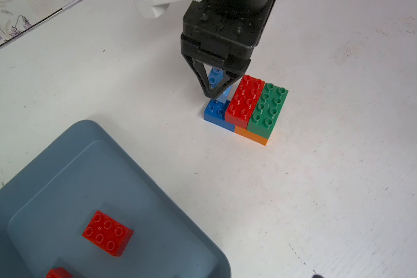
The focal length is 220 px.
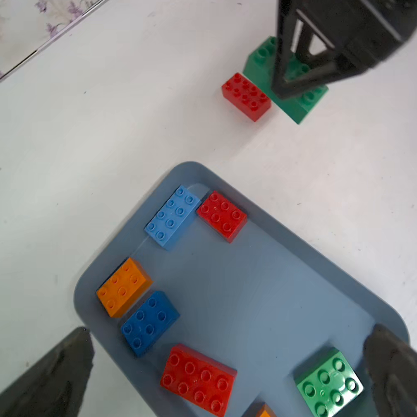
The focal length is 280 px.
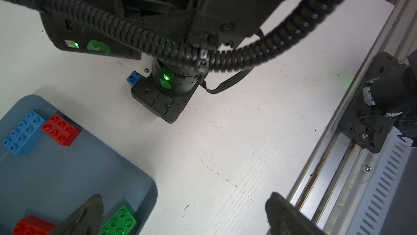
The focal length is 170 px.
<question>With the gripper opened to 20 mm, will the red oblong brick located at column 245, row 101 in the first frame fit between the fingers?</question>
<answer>No.</answer>
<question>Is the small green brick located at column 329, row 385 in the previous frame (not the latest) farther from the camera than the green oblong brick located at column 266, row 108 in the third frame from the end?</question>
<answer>No.</answer>
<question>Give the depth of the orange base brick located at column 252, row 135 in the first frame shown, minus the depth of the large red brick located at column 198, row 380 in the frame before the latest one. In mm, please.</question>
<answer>51 mm.</answer>
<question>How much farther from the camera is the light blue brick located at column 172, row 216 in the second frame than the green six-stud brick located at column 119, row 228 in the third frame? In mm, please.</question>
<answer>80 mm.</answer>
